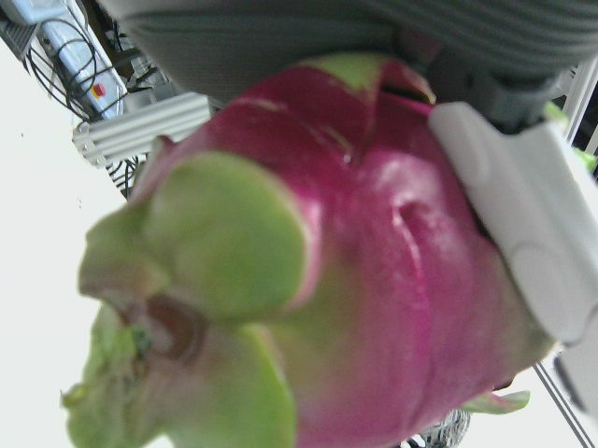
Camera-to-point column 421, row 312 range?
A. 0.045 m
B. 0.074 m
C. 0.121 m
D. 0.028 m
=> B
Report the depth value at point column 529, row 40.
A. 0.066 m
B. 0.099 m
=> A
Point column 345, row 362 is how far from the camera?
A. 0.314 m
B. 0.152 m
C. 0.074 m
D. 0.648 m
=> C
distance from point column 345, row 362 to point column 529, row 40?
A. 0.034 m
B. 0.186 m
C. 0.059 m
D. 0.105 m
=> C
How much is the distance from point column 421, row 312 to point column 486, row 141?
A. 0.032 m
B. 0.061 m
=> A
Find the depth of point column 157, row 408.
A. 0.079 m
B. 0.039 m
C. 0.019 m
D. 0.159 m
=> A
